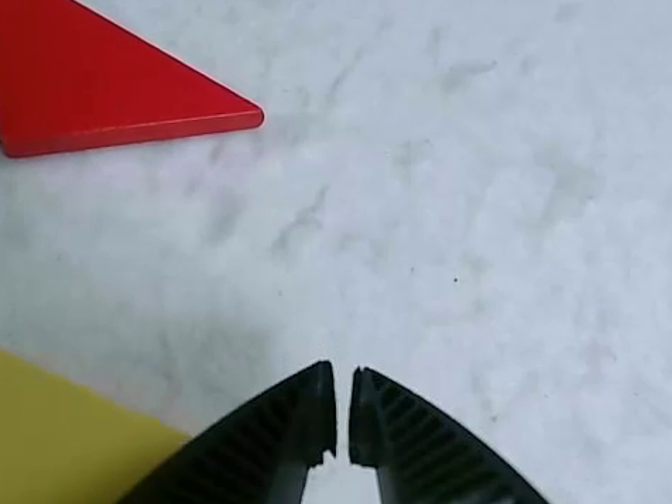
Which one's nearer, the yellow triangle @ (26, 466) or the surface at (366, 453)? The surface at (366, 453).
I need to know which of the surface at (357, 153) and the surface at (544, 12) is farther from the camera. The surface at (544, 12).
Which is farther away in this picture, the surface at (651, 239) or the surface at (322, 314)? The surface at (651, 239).
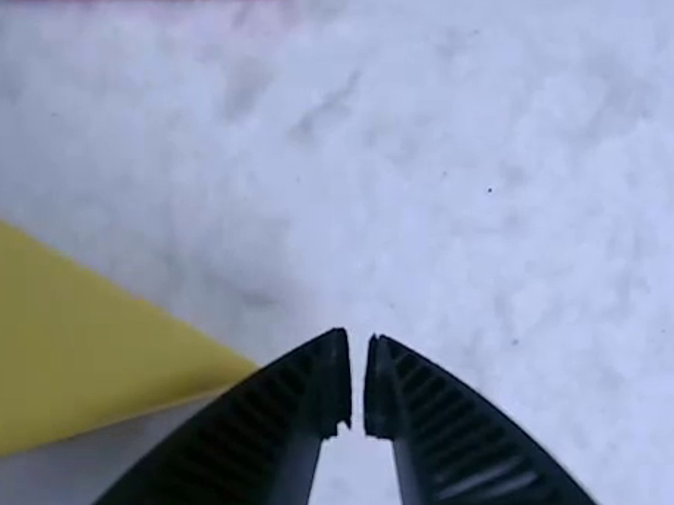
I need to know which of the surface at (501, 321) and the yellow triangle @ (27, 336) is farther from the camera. The surface at (501, 321).
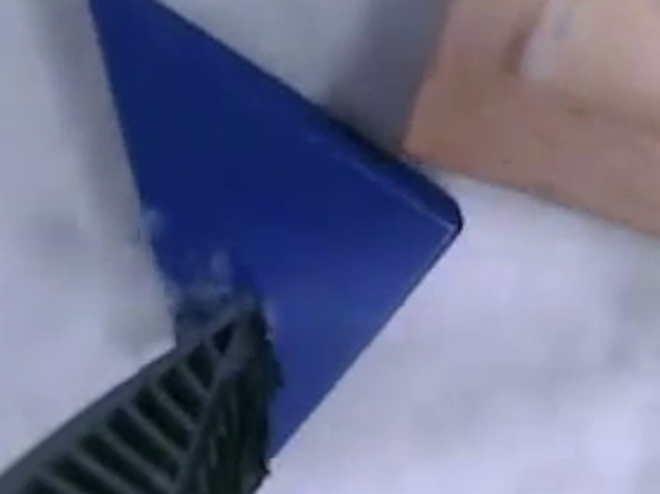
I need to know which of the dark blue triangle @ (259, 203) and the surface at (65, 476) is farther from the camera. The dark blue triangle @ (259, 203).
